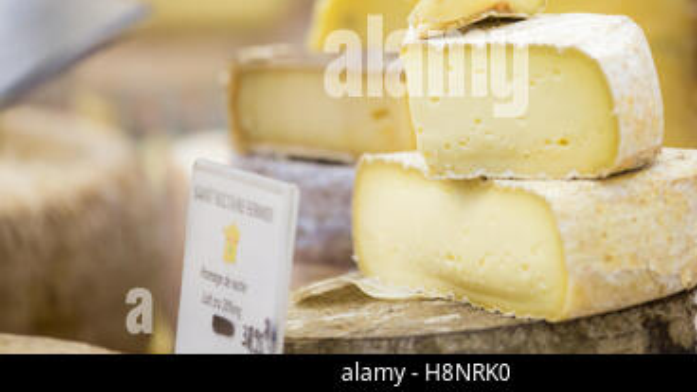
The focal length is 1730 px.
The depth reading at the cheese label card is 0.67 meters.
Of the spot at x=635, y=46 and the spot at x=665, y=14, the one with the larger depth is the spot at x=665, y=14.
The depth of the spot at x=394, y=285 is 0.75 meters.
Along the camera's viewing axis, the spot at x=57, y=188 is 1.04 meters out.
